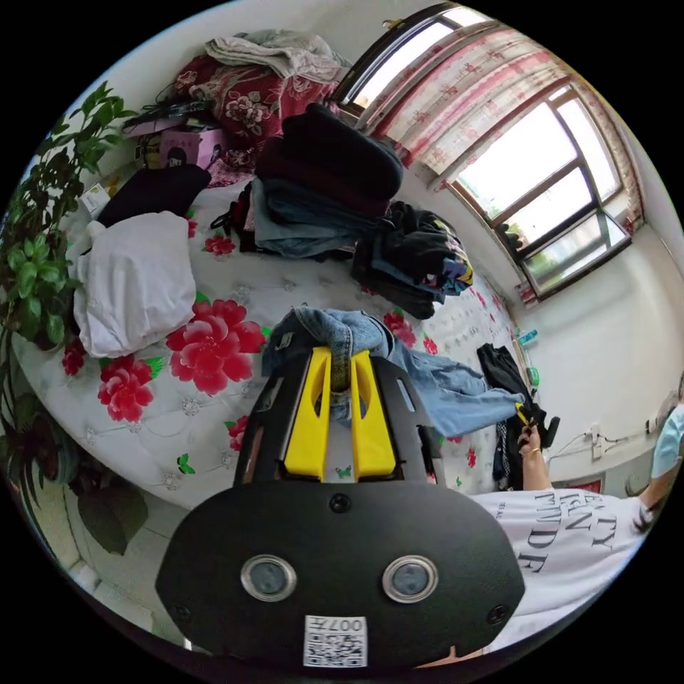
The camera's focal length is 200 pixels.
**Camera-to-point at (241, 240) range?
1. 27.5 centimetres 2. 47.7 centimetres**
2.

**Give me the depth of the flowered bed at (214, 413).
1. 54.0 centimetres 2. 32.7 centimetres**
2.

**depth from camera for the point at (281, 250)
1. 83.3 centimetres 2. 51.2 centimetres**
2.

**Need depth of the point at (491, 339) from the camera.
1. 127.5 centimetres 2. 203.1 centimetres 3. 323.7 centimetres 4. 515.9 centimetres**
1.

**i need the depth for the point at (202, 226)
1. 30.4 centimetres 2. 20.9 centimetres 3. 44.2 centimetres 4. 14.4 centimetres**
3.

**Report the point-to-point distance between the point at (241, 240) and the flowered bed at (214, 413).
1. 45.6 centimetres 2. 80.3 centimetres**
1.

